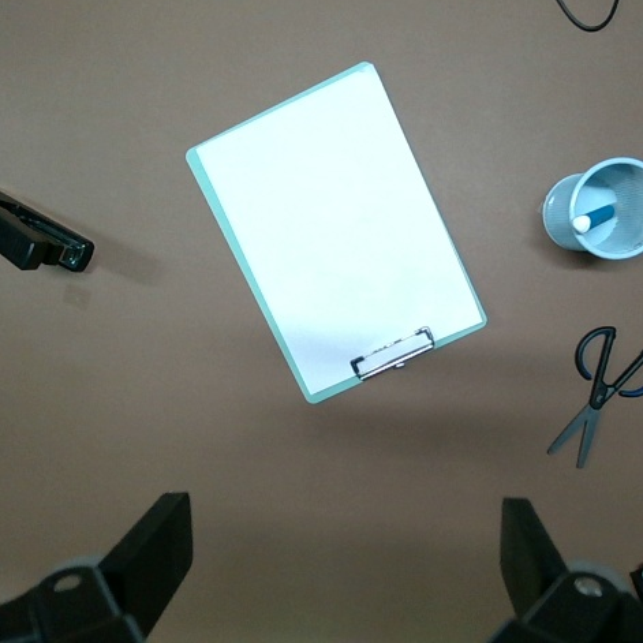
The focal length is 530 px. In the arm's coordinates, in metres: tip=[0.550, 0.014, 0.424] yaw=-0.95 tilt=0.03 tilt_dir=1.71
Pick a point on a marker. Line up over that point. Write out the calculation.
Marker: at (583, 223)
Where the gripper would land: (383, 333)
Gap right in the image ≈ 0.178 m
Gap up in the image ≈ 0.108 m
Image right, in the arm's axes = (cos(yaw), sin(yaw)) = (cos(-0.95), sin(-0.95)) = (0.582, -0.813)
Image up, in the arm's axes = (-sin(yaw), cos(yaw)) = (0.813, 0.582)
Move = gap right * image right + gap up * image up = 0.178 * (0.582, -0.813) + 0.108 * (0.813, 0.582) = (0.191, -0.082) m
New position = tip + move = (0.550, 0.014) + (0.191, -0.082) = (0.741, -0.068) m
Distance to move = sqrt(0.191^2 + (-0.082)^2) = 0.208 m
Already lined up (within 0.02 m)? 0.208 >= 0.02, so no
